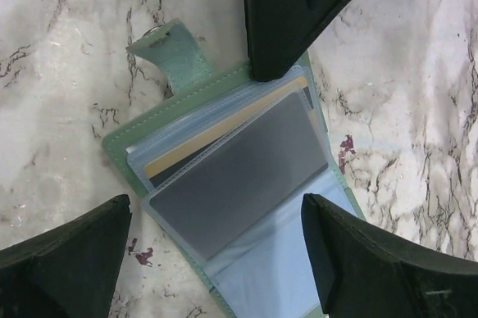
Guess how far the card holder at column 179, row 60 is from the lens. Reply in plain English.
Approximately 15.0cm.

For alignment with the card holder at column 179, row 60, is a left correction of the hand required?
Yes.

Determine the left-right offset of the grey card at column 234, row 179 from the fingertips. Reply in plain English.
Roughly 0.8cm to the right for the grey card at column 234, row 179.

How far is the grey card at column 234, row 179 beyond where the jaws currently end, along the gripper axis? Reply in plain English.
1.2cm or so.

